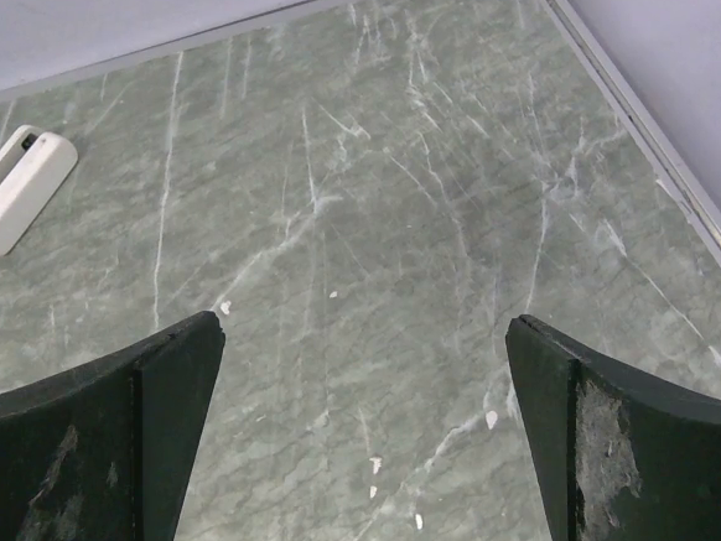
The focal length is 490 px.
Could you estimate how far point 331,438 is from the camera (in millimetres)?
308

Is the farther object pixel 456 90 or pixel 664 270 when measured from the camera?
pixel 456 90

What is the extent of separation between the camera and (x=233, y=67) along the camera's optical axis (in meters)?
0.429

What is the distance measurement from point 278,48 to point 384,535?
0.393 metres

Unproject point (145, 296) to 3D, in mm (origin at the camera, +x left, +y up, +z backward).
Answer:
(154, -19, -354)

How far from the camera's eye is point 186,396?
125 millimetres

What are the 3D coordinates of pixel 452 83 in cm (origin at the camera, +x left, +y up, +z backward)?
(-7.8, 15.8, -40.7)

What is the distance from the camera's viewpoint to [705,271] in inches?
12.97

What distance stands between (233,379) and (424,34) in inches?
13.12

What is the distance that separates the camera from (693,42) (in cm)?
36.2

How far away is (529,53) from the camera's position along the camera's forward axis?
41.3 cm

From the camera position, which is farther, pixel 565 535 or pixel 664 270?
pixel 664 270

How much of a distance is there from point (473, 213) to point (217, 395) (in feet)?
0.723

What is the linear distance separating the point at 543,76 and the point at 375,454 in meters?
0.331

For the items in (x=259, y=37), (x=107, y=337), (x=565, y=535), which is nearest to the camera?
(x=565, y=535)

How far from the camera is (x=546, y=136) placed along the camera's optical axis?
1.247 feet

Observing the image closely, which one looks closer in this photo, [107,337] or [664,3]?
[107,337]

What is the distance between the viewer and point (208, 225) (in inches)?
14.64

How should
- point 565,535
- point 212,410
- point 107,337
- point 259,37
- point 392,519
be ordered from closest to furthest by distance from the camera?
point 565,535 < point 392,519 < point 212,410 < point 107,337 < point 259,37

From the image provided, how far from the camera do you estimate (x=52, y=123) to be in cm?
42.0

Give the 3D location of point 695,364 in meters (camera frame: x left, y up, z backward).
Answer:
(-0.219, -0.062, -0.307)

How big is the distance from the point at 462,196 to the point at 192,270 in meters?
0.207

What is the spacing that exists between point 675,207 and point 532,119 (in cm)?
12.8
